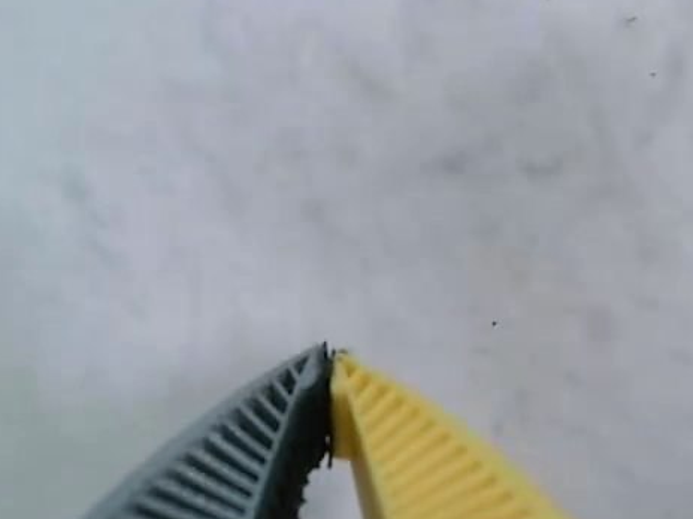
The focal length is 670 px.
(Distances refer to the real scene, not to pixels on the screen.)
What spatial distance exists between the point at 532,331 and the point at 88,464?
0.107 meters

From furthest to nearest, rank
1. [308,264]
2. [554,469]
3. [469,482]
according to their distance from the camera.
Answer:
1. [308,264]
2. [554,469]
3. [469,482]

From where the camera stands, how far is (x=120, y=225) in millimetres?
179

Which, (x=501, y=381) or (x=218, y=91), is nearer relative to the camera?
(x=501, y=381)

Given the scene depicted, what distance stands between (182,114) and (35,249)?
5.3cm

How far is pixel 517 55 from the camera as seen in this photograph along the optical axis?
17.1cm

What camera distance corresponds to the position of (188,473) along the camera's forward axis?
92 mm

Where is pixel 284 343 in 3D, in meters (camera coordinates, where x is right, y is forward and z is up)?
(-0.015, 0.162, -0.020)

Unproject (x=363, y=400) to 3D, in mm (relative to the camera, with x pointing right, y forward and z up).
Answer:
(3, 112, -23)

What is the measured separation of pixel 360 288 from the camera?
0.533 ft

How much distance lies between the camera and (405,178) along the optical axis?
168 mm

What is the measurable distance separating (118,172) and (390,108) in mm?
75

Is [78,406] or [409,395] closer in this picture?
[409,395]

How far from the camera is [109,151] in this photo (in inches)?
7.33

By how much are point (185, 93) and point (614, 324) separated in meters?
0.126

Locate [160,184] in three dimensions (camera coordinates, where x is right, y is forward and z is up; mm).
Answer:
(-49, 180, 20)

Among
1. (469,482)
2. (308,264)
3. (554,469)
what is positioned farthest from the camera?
(308,264)

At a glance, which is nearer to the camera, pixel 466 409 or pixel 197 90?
pixel 466 409

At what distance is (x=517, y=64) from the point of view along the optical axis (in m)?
0.171

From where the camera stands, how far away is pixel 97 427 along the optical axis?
16.6 cm

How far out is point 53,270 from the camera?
0.179 m

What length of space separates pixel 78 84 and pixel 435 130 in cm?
10.4

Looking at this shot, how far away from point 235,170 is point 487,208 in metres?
0.066
